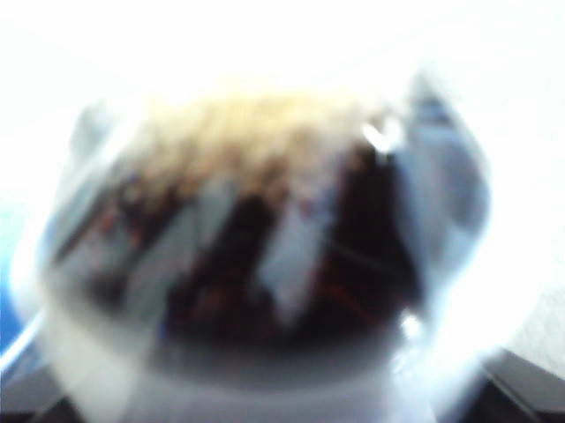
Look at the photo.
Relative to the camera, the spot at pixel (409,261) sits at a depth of 238 mm.
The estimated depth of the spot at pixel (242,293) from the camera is 220 mm.
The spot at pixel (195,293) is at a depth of 229 mm.
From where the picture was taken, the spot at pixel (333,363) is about 179 mm away.
